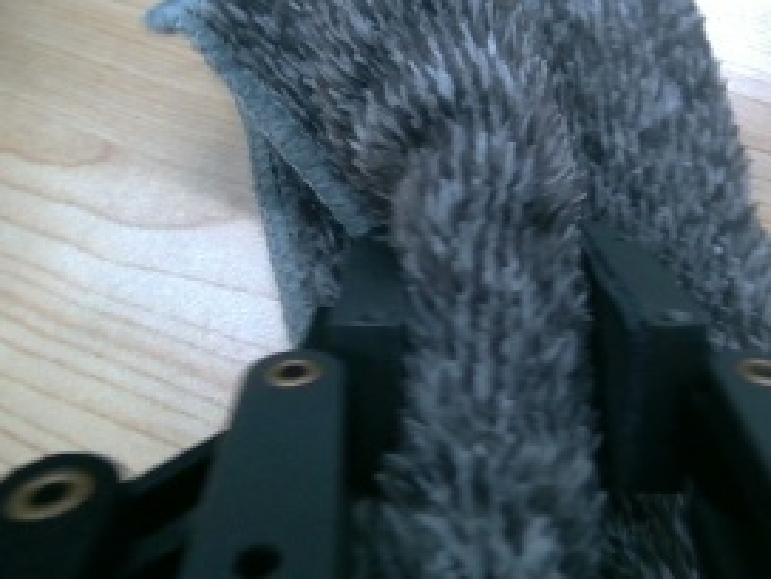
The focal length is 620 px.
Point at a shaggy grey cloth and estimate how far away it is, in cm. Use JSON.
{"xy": [460, 58], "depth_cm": 8.8}
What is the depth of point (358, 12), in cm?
9.1
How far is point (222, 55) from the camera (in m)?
0.099
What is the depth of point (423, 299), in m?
0.075
